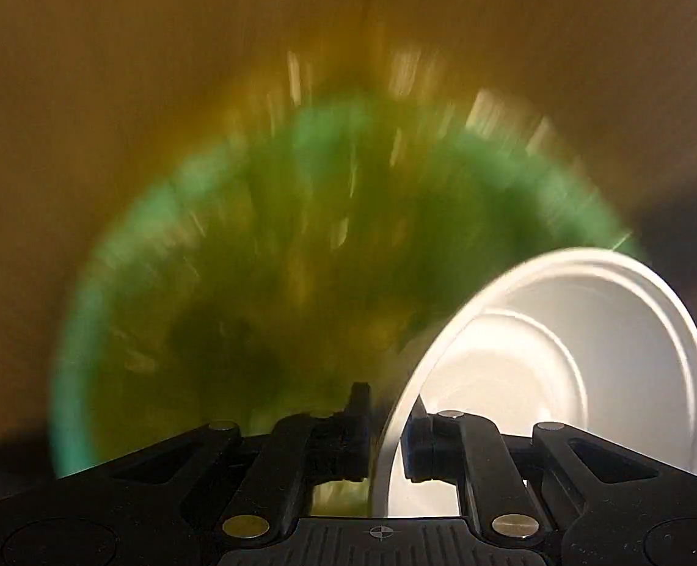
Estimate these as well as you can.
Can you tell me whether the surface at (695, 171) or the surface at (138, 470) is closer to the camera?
The surface at (138, 470), I think.
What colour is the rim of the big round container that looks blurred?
Teal green
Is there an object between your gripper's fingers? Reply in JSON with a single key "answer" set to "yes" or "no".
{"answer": "yes"}
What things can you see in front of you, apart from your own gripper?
A white cup and a blurry, round green bowl-like container on a brown surface.
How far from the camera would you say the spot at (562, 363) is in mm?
It's 165 millimetres away.
